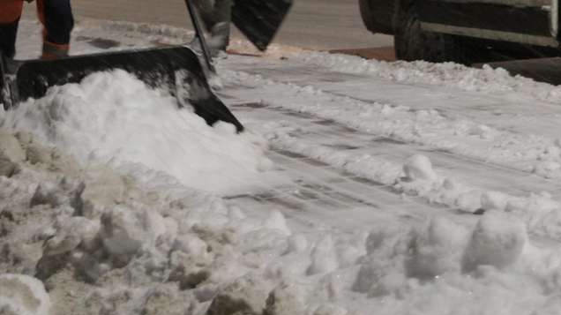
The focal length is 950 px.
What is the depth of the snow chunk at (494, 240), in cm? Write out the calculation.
Edges: (468, 240), (527, 240)
Actual span ≈ 15.7 cm
Span in the image = 527 - 468 = 59 px
Depth = focal length * actual span / span in the image = 950 * 15.7 / 59 = 252.8 cm
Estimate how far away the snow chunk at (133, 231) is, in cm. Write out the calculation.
Edges: (106, 255), (158, 212)
Actual span ≈ 21.9 cm
Span in the image = sqrt((158 - 106)^2 + (255 - 212)^2) = 67 px
Depth = focal length * actual span / span in the image = 950 * 21.9 / 67 = 310.5 cm
